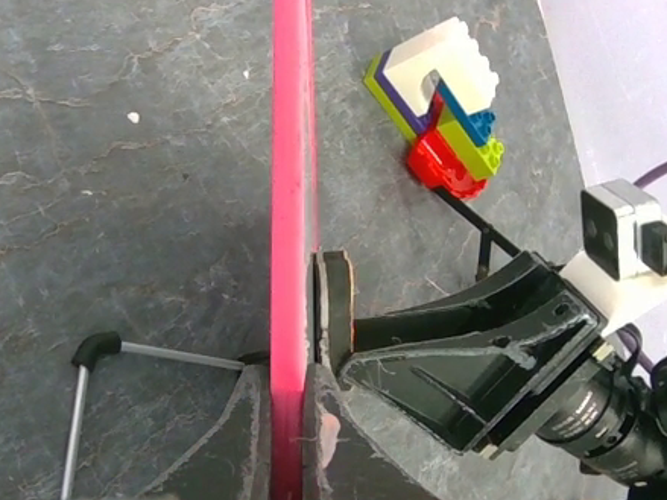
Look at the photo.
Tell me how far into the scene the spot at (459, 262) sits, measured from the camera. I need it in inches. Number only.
23.0
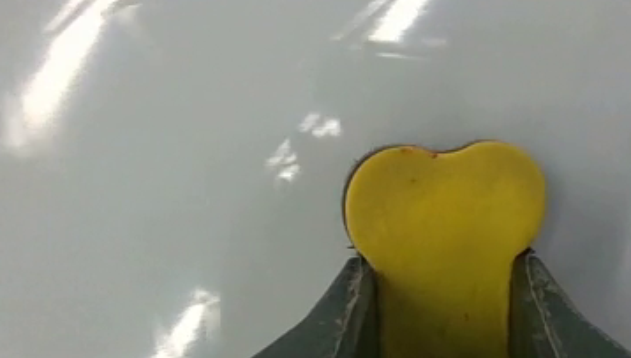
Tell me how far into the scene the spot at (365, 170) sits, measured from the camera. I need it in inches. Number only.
5.3
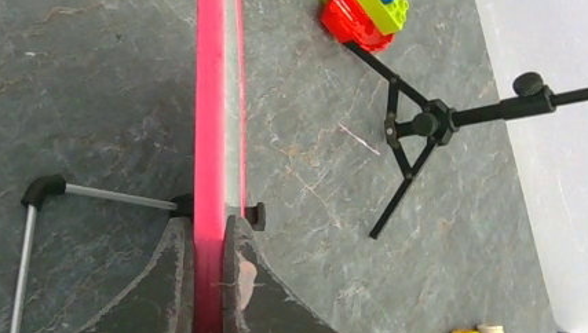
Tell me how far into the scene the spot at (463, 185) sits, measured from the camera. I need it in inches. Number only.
28.8
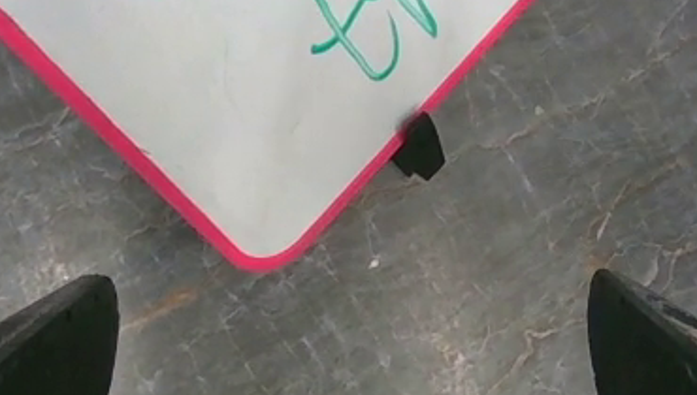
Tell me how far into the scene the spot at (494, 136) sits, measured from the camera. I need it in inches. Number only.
14.8
